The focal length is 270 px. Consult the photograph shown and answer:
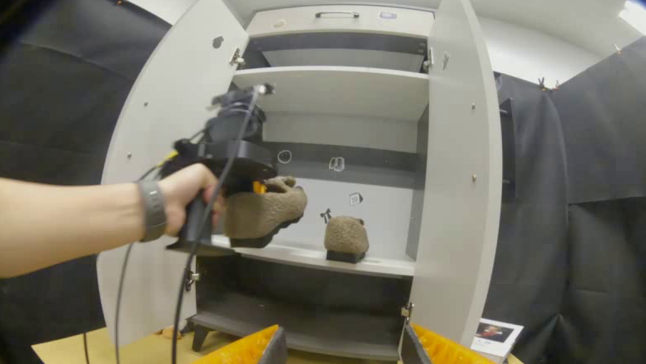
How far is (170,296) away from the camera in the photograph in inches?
16.30

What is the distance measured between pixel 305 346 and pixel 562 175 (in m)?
1.25

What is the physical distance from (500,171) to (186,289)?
581 mm

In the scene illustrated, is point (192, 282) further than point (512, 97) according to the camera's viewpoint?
No

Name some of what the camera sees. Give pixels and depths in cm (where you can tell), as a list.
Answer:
- small box [497, 334]: 47.9 cm
- shelf [310, 255]: 47.4 cm
- shoe [264, 213]

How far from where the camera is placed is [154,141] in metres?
0.38

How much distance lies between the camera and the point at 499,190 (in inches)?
7.80

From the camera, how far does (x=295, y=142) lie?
2.696 ft

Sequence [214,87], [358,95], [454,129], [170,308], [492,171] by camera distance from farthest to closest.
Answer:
1. [358,95]
2. [214,87]
3. [170,308]
4. [454,129]
5. [492,171]

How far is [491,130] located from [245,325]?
574 millimetres

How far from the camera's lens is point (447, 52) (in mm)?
382

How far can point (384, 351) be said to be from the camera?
395mm

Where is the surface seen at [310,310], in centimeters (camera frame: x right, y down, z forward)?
(-3.9, 36.9, 60.9)

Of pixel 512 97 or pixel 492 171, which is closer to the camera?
pixel 492 171

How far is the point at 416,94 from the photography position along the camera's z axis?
1.931 feet

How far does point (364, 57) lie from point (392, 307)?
2.667ft

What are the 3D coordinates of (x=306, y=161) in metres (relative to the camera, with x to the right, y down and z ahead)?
(-0.049, -0.072, 0.804)

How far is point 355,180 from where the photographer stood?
2.506 feet
